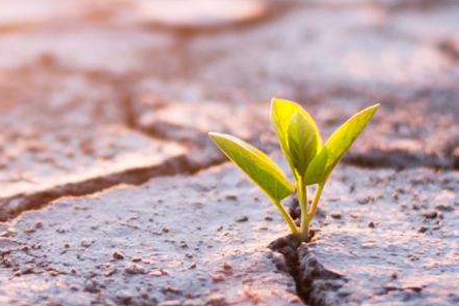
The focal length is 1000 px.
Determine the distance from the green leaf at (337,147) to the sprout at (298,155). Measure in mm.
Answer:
12 mm
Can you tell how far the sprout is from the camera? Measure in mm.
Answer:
288 mm
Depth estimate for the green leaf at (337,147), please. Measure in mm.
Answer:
287 mm
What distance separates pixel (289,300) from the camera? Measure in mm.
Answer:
274 mm
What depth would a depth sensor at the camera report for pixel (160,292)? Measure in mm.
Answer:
279 mm
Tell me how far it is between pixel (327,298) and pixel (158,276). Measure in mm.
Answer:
48 mm
